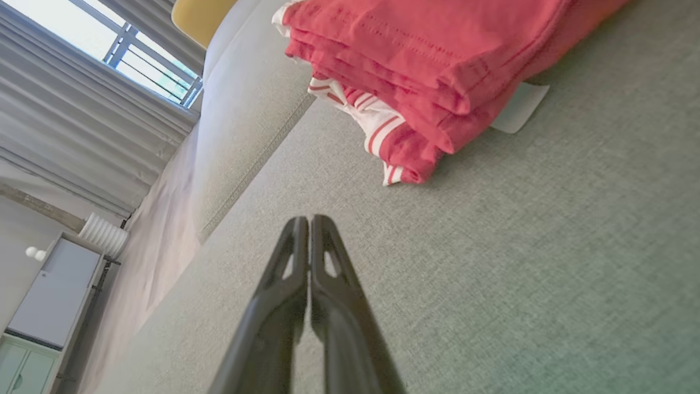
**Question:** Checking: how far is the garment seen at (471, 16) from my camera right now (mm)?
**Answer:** 173 millimetres

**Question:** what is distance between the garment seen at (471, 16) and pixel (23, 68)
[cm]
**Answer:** 406.5 centimetres

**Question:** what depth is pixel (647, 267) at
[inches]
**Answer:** 4.9 inches

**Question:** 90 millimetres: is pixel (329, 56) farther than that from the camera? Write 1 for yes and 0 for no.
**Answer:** 1

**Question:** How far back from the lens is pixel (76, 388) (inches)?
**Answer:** 79.2 inches

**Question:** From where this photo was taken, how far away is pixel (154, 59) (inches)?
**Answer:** 132.7 inches

